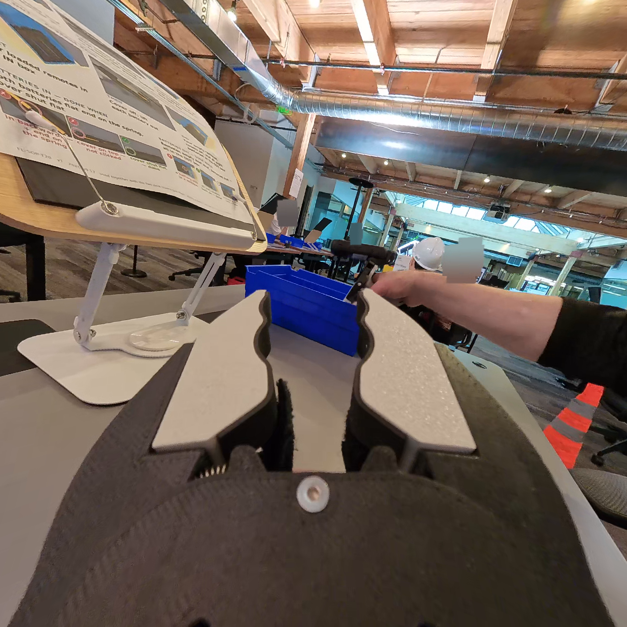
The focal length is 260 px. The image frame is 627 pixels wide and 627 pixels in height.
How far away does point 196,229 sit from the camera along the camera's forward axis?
0.294 meters

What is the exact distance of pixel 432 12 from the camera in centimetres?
277.9

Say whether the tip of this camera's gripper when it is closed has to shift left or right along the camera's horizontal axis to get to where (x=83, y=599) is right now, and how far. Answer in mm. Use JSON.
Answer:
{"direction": "left", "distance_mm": 34}

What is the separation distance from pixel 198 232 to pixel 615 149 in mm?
4445

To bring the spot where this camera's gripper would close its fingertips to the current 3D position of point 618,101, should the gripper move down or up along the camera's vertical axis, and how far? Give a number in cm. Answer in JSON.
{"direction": "up", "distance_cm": 227.0}

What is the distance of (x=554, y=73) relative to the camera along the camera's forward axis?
7.957 feet

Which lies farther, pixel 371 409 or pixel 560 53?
pixel 560 53

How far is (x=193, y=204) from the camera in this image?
13.00 inches

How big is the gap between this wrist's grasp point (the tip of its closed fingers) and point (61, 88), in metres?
0.321

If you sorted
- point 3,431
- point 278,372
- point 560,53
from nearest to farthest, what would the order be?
1. point 3,431
2. point 278,372
3. point 560,53

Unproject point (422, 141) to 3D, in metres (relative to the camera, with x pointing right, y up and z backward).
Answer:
(1.625, 2.558, -3.914)

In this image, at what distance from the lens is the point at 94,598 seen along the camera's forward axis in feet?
0.125

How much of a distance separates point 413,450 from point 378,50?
4.290 metres

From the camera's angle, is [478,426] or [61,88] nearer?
[478,426]

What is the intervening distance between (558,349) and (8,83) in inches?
27.27

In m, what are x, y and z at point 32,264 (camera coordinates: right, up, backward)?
(-1.546, 0.269, -1.447)

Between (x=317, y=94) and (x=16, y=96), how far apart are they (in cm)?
466.5

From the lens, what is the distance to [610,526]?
1.304 meters

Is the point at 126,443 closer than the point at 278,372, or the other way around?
the point at 126,443

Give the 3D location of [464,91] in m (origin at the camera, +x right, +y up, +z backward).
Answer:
(1.950, 2.864, -3.390)

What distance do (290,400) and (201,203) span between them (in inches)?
10.88

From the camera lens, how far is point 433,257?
5.521 feet

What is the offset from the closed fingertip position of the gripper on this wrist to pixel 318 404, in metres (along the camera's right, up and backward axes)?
(0.006, -0.129, -0.200)

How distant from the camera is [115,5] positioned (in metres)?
3.204

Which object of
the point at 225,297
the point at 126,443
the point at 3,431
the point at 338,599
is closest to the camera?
the point at 338,599

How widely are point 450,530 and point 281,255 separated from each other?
3.166m

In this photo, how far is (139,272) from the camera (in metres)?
2.971
